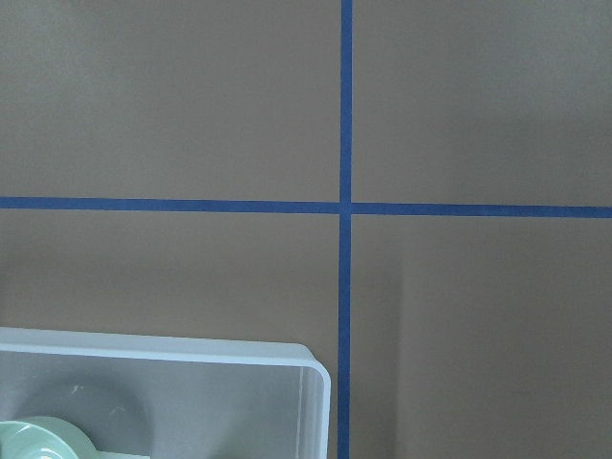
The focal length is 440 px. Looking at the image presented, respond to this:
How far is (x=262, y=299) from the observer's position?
37.3 centimetres

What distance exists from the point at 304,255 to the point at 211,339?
4.05 inches

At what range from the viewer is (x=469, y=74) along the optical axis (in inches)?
15.26

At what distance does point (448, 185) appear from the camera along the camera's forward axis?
381 millimetres

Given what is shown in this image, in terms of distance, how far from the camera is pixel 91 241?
0.375 metres

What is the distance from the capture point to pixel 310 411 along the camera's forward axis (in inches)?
13.73

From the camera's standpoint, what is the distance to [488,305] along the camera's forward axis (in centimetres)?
37.5

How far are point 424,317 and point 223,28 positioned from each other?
0.304 m

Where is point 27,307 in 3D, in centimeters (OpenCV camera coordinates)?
(-23.4, 6.3, 37.1)

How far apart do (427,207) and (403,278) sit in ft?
0.213

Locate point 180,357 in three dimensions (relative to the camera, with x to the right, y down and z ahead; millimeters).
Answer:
(-78, 77, 276)

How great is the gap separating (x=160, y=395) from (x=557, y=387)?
33.0 cm

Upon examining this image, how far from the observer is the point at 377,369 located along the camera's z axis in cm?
37.1

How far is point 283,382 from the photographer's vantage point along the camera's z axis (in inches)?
14.48

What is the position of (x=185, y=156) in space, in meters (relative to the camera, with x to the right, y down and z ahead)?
(-0.104, -0.065, 0.380)

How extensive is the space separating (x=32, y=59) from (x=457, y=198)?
0.386 m

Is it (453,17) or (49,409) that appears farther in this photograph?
(453,17)

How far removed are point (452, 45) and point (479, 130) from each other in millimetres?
79

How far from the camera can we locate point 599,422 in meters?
0.370
